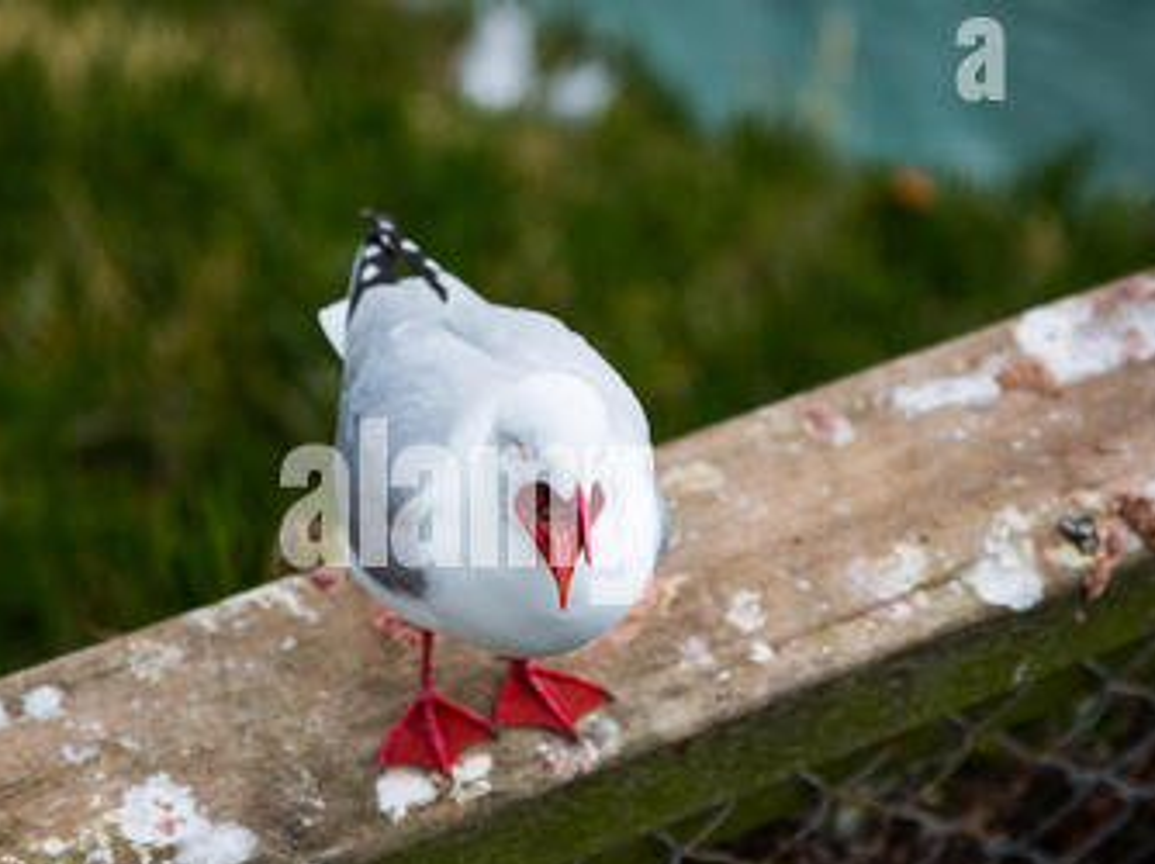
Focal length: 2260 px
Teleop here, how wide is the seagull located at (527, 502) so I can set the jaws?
~12.9 cm

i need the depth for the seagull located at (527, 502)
~90.5 cm

